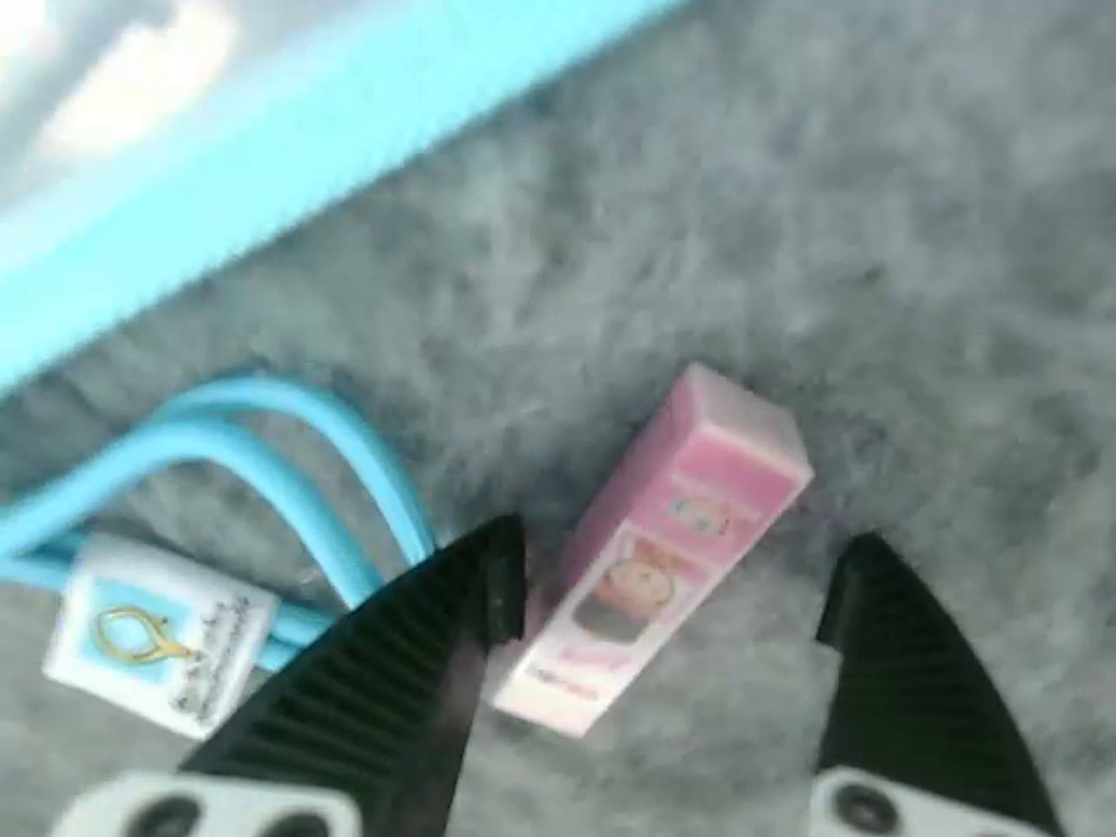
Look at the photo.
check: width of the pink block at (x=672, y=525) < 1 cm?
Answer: No.
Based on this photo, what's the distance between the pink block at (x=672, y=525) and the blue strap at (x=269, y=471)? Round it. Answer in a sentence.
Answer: Measured in 3D, the distance from the pink block at (x=672, y=525) to the blue strap at (x=269, y=471) is 6 cm.
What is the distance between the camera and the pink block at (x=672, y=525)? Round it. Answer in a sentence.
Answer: In this image, the depth of the pink block at (x=672, y=525) is roughly 10 cm.
